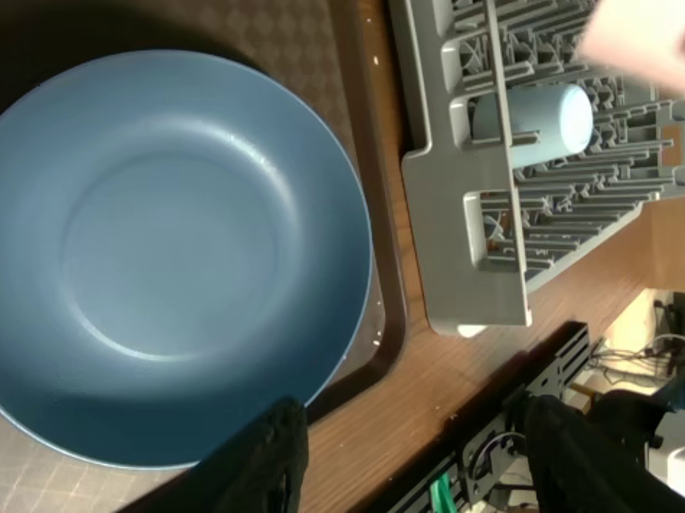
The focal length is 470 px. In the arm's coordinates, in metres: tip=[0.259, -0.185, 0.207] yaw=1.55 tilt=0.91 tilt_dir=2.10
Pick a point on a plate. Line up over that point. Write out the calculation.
Plate: pixel (150, 254)
Spot straight below the gripper: (105, 308)
Offset right in the image ≈ 0.022 m
Offset up in the image ≈ 0.027 m
Image right, in the arm's axes = (cos(yaw), sin(yaw)) = (cos(1.55), sin(1.55)) = (0.021, 1.000)
Image up, in the arm's axes = (-sin(yaw), cos(yaw)) = (-1.000, 0.021)
Move = offset right × image right + offset up × image up = 0.022 × (0.021, 1.000) + 0.027 × (-1.000, 0.021) = (-0.027, 0.023) m
New position = tip + move = (0.259, -0.185) + (-0.027, 0.023) = (0.232, -0.162) m
Length of the move = √((-0.027)² + 0.023²) = 0.035 m
Lined up to begin with (within 0.02 m)? 0.035 ≥ 0.02, so no
